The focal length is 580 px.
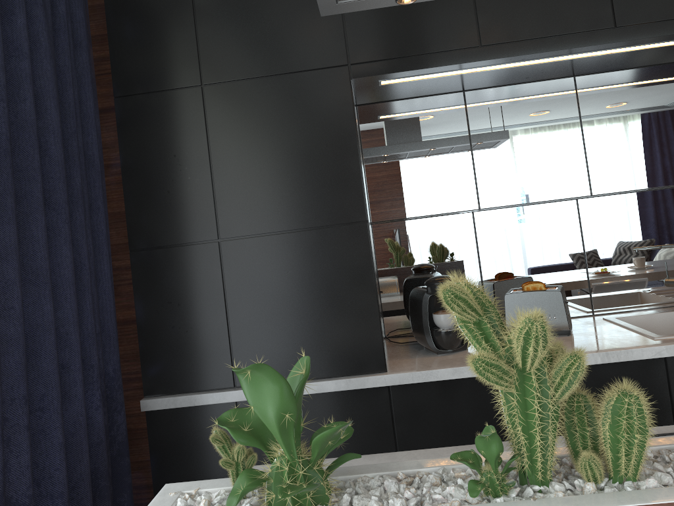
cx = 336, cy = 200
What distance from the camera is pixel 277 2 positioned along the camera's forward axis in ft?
7.37

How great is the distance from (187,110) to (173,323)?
2.68ft

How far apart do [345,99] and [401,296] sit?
108cm

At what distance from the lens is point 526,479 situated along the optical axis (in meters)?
0.71

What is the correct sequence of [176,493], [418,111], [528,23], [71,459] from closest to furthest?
[176,493], [71,459], [528,23], [418,111]

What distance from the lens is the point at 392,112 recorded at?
267 centimetres

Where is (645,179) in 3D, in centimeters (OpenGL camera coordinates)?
(137, 10, -258)

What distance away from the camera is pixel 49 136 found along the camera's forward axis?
185 centimetres

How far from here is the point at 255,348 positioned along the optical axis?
219 cm

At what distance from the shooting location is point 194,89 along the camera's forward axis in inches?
88.6

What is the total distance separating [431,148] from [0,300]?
5.89 feet

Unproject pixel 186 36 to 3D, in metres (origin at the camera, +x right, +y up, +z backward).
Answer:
(-0.59, 0.64, -2.26)

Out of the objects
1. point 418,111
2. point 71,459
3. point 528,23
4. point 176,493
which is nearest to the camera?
point 176,493

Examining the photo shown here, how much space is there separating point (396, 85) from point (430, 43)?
0.84 feet

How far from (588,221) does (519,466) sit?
7.55ft

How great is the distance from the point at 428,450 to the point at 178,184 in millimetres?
1366

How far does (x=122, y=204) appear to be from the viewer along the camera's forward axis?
89.0 inches

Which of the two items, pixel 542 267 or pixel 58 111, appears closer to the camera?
pixel 58 111

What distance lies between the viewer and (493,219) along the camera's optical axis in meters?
2.81

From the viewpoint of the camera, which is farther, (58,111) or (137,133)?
(137,133)

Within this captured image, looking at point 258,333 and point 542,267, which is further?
point 542,267

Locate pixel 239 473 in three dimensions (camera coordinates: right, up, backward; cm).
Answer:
(-13, -36, -76)

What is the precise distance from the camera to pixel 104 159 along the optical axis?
2.27 m
